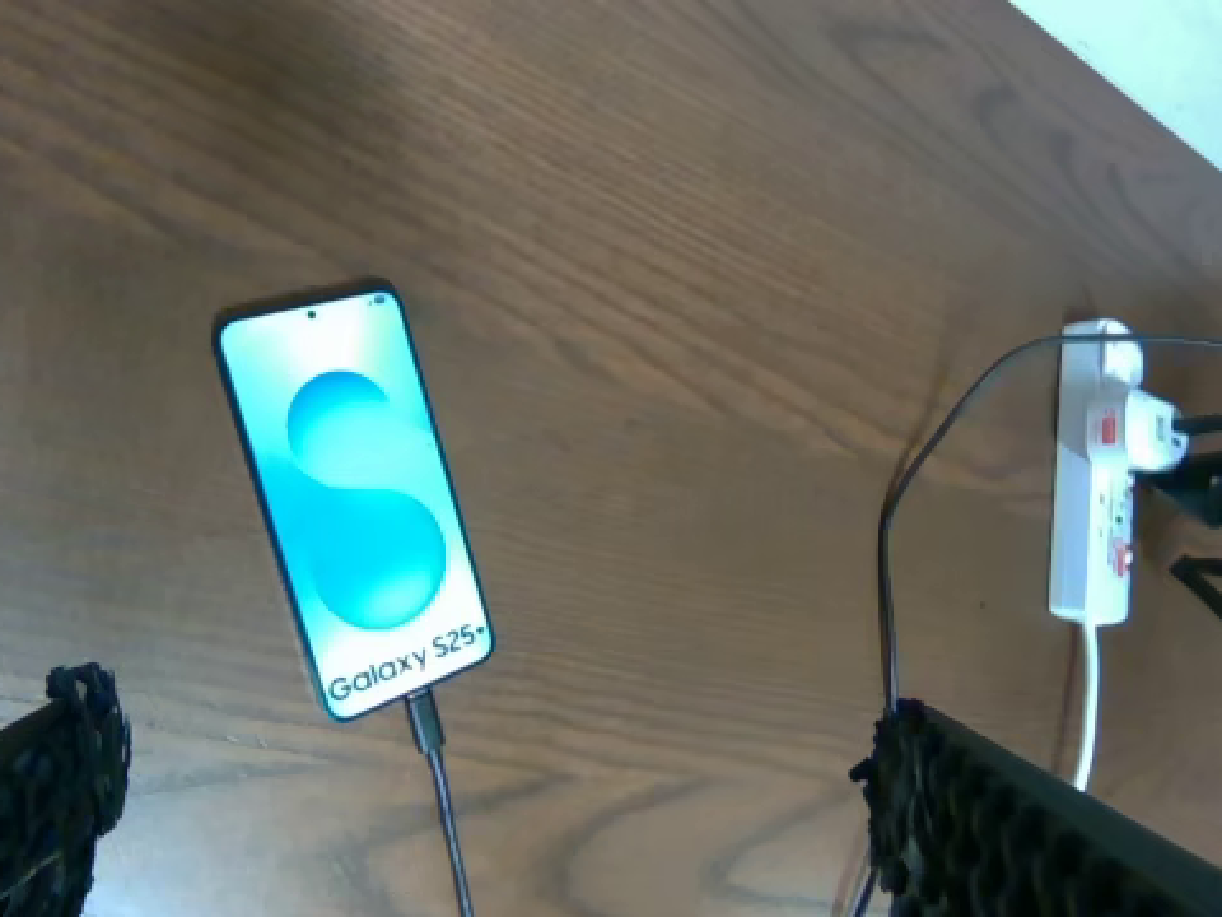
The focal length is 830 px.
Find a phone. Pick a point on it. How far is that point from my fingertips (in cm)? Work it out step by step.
Where the fingertips would meet: at (489, 753), depth ≈ 9.5 cm
Phone: at (314, 347), depth ≈ 31.1 cm
Ahead = object depth − fingertip depth = 31.1 − 9.5 = 21.6 cm
Right of the fingertips ≈ -6.8 cm
Down from the fingertips ≈ -7.6 cm
Total distance = √(ahead² + right² + down²) = √(21.6² + (-6.8)² + (-7.6)²) = 23.9 cm
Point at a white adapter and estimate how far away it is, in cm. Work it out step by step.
Position in the image: (1116, 421)
Edge pixels: (1113, 623), (1127, 341)
Size in the image = √((1127 − 1113)² + (623 − 341)²) = 282 px
Physical size ≈ 19.0 cm
Depth = focal length × physical size / size in the image = 830 × 19.0 / 282 = 55.9 cm
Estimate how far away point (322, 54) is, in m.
0.329
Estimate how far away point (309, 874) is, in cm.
30.9
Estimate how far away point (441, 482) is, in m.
0.333
